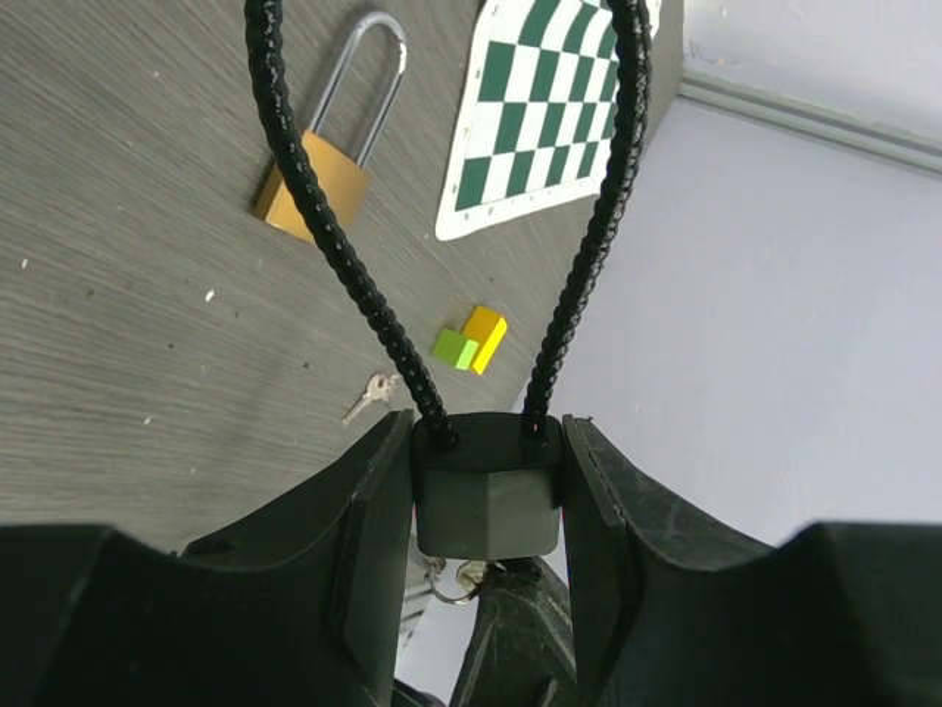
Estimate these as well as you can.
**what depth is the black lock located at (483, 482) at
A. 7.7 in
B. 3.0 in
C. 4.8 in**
C

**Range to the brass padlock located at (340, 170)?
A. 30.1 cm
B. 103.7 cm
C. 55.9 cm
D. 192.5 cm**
A

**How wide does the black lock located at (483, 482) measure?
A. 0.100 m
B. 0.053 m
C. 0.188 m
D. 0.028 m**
D

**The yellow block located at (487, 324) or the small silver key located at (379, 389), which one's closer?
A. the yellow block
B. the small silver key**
B

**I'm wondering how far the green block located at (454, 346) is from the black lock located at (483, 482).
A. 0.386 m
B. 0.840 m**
A

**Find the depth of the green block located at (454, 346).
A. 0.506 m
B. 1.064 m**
A

